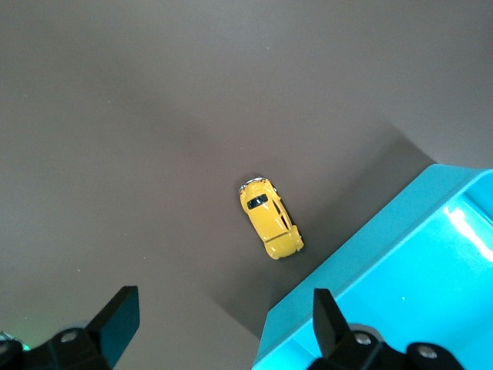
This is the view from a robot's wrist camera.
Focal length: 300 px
The actual length of the yellow beetle car is close to 10.7 centimetres.
The camera sees the yellow beetle car at a depth of 35.6 centimetres.
The breadth of the yellow beetle car is about 4.7 centimetres.
